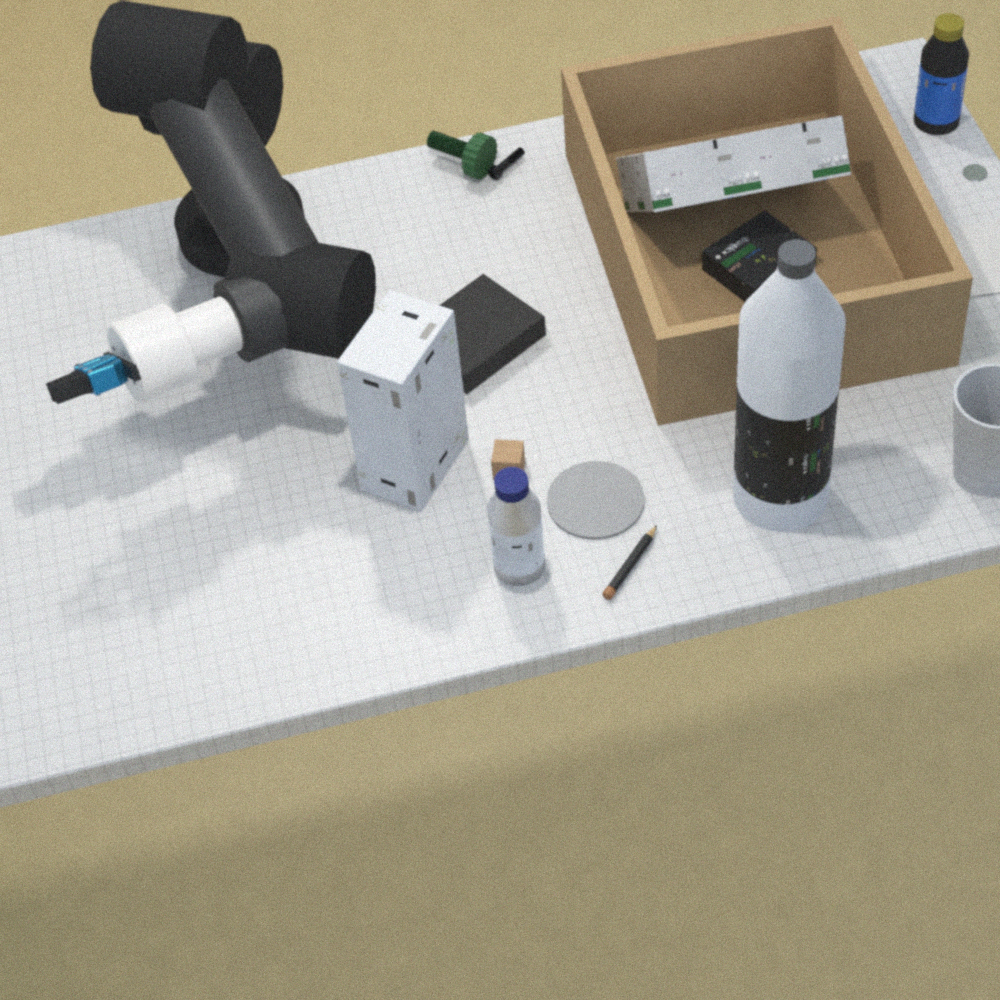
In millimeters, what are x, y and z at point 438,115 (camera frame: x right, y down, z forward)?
(-105, -658, 3433)

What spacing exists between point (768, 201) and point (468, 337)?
14.59 inches

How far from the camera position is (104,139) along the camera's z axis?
3.452 meters

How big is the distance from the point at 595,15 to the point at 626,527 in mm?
1948

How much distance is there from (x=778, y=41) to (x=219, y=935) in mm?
1267

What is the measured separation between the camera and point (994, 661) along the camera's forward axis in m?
2.668

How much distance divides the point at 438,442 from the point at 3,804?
0.504 m

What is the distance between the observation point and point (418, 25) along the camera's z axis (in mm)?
3590

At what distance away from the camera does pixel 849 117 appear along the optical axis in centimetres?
209.5

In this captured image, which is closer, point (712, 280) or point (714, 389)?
point (714, 389)

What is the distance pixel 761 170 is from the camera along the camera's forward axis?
1946 mm

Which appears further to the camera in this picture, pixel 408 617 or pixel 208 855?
pixel 208 855

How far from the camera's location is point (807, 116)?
2180 millimetres

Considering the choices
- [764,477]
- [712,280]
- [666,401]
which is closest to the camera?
[764,477]

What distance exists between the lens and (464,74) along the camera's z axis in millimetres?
3497

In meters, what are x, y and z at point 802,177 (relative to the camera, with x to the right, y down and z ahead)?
(0.294, -0.314, 1.951)

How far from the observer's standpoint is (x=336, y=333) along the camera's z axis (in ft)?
5.955

